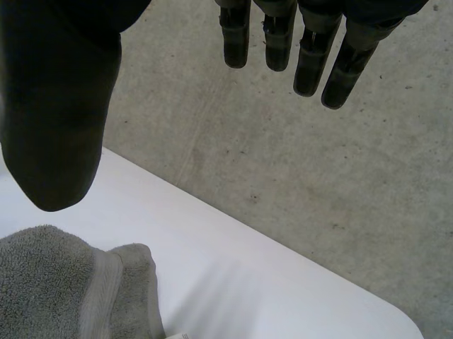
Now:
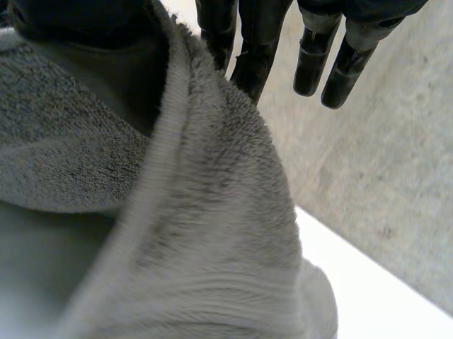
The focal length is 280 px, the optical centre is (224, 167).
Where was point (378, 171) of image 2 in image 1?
[240, 147]
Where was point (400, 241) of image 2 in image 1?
[264, 204]
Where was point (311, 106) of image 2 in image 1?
[176, 89]
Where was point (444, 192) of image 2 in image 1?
[289, 158]
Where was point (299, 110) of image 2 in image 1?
[165, 94]
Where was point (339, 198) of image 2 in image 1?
[212, 174]
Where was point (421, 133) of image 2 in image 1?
[268, 109]
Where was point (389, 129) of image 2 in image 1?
[244, 108]
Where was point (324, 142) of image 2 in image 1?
[192, 124]
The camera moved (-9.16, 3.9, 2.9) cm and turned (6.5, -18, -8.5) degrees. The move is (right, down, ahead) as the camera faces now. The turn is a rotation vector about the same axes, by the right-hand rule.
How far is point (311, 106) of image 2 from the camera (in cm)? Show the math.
Same point in image 1: (176, 89)
Lens distortion: small
Corrected for the turn = (176, 89) rotated by (-6.5, 18, 8.5) degrees = (274, 123)
Shift in x = 274 - 311 = -37 px
Pixels from centre = 274 - 224 = 50 px
Depth = (focal length * move right - pixels from centre * move ahead) / shift = (280 * (-9.16) - 50 * 2.9) / (-37) = (-2564.8 - 145) / (-37) = -2709.8 / (-37) = 73.2 cm
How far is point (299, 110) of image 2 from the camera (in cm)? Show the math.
Same point in image 1: (165, 94)
Lens distortion: small
Corrected for the turn = (165, 94) rotated by (-6.5, 18, 8.5) degrees = (263, 127)
Shift in x = 263 - 299 = -36 px
Pixels from centre = 263 - 224 = 39 px
Depth = (focal length * move right - pixels from centre * move ahead) / shift = (280 * (-9.16) - 39 * 2.9) / (-36) = (-2564.8 - 113.1) / (-36) = -2677.9 / (-36) = 74.4 cm
